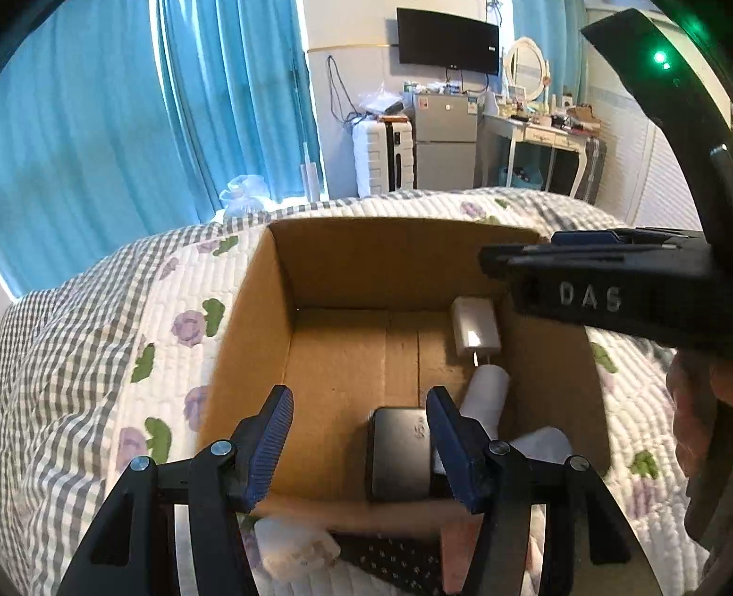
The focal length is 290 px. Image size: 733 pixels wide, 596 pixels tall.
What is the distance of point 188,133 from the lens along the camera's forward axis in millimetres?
1459

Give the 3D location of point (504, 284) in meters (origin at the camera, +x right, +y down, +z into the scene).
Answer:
(0.129, -0.014, 0.250)

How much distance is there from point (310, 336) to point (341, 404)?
72mm

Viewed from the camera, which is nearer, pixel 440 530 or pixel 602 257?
pixel 602 257

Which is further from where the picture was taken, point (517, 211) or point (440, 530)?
point (517, 211)

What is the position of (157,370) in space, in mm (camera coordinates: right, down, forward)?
(-204, 68, 224)

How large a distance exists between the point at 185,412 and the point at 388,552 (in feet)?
0.66

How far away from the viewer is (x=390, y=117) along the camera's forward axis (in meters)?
1.37

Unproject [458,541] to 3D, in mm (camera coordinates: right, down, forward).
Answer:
(66, 167, 142)

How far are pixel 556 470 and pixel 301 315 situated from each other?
0.825 ft

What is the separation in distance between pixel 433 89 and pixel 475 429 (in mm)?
1857

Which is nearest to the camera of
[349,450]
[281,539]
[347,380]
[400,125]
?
[281,539]

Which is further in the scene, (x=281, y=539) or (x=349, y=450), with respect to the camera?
(x=349, y=450)

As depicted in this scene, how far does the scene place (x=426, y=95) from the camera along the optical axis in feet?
4.30

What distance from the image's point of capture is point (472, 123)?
4.739 feet

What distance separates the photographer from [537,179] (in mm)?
1746

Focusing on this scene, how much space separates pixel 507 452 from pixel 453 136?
1811 mm

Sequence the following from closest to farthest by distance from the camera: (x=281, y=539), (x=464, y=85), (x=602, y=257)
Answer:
(x=602, y=257) < (x=281, y=539) < (x=464, y=85)

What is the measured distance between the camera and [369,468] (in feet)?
0.57

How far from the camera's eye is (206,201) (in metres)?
1.80

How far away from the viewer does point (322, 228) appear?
208 millimetres

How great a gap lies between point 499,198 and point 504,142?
160.5 centimetres

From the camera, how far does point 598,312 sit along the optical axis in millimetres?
65
